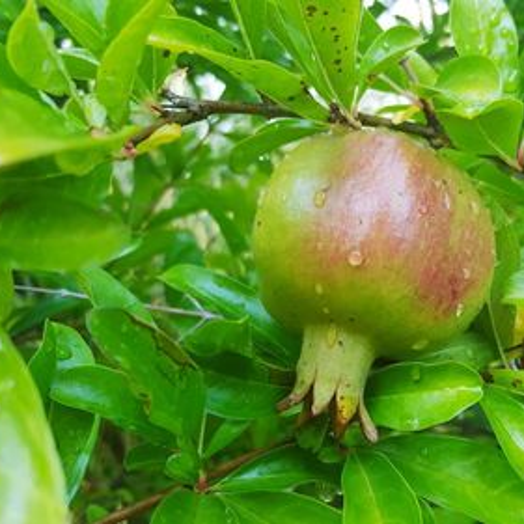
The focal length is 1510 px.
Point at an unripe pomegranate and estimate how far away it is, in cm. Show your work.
Position in the image: (370, 258)
Endpoints: (336, 429), (396, 135)
Apparent size = √((396 - 336)² + (429 - 135)²) = 300 px
True size ≈ 7.0 cm
Distance from the camera = focal length × true size / apparent size = 1510 × 7.0 / 300 = 35.2 cm
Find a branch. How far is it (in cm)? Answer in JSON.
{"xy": [372, 120], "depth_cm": 38.6}
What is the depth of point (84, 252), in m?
0.288
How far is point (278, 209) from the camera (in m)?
0.349
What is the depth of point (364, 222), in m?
0.340
